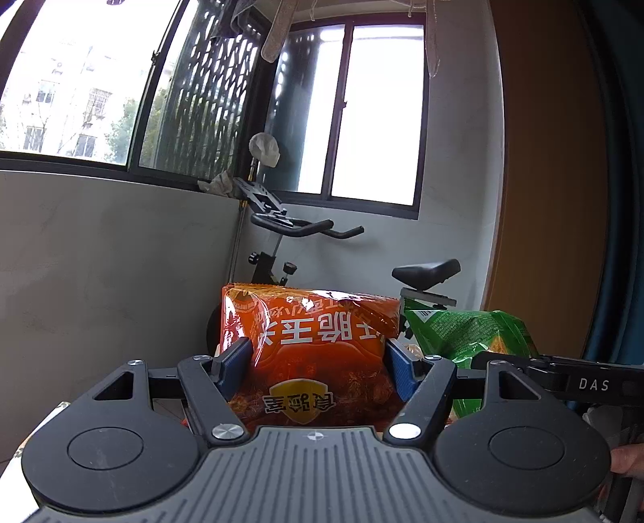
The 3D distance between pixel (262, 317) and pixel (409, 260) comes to 115.8 centimeters.
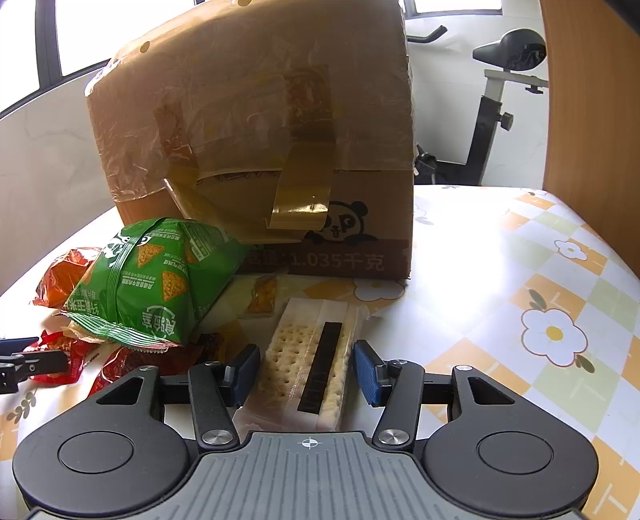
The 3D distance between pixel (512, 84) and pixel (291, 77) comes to 102.9 centimeters.
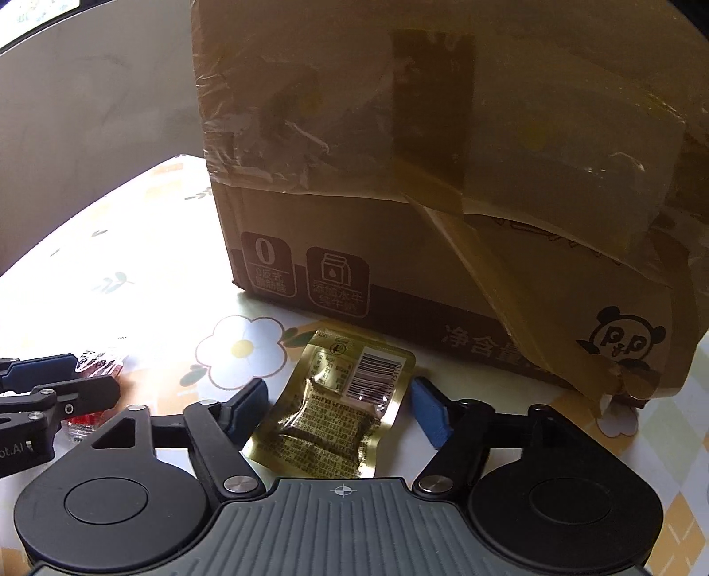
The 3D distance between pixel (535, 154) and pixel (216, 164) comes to 14.9 centimeters.
